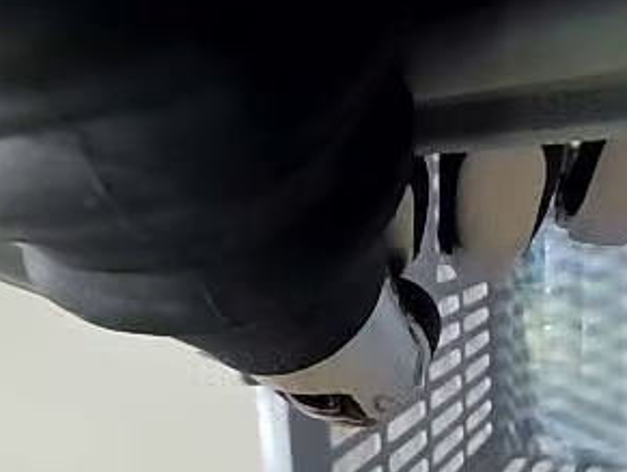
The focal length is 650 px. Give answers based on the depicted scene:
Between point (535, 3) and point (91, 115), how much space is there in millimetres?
38

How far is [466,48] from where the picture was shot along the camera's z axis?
0.210ft

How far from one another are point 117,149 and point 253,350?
0.032 m

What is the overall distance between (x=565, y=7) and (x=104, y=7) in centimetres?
3.7

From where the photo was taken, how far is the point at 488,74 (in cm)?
6.4

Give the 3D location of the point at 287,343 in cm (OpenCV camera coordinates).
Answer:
(-0.3, 1.3, 7.6)

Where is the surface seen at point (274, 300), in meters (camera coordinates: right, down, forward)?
(-0.004, 0.007, 0.068)

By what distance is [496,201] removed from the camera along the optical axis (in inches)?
3.43

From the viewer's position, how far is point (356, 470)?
9.49 inches

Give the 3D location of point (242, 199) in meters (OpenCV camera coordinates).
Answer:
(-0.006, -0.003, 0.056)

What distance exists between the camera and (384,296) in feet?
0.266

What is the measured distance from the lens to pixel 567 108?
2.49 inches

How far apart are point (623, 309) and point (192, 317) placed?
0.309 meters

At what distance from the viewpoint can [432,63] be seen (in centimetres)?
6.6

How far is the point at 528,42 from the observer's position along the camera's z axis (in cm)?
6.1

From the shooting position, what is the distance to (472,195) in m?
0.087
